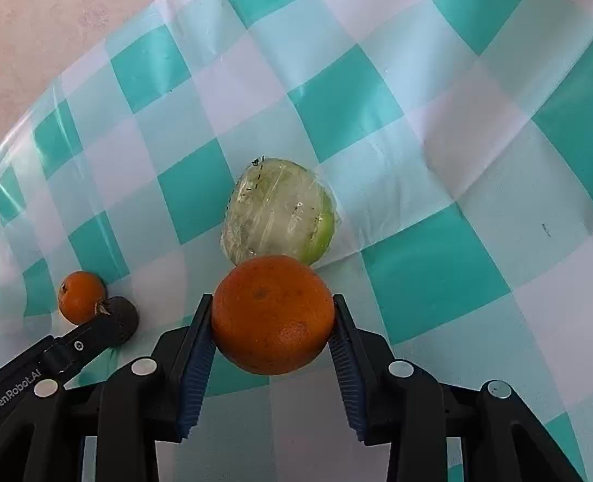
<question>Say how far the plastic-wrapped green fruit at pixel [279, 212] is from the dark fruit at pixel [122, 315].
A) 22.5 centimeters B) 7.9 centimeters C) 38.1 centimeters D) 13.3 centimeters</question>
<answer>D</answer>
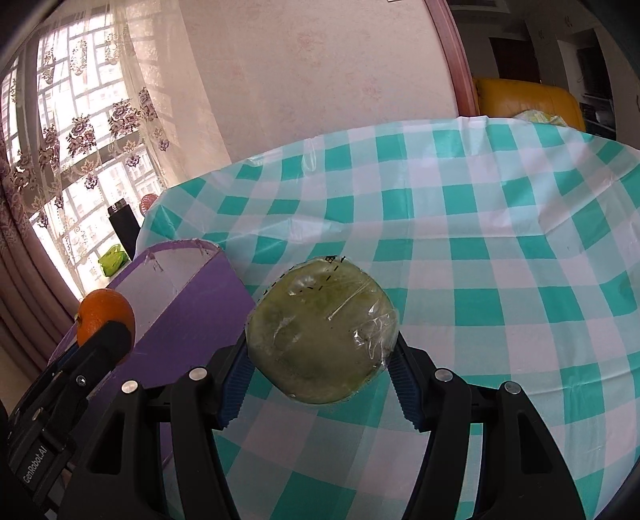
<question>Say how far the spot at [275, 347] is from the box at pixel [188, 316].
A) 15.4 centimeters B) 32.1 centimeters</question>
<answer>A</answer>
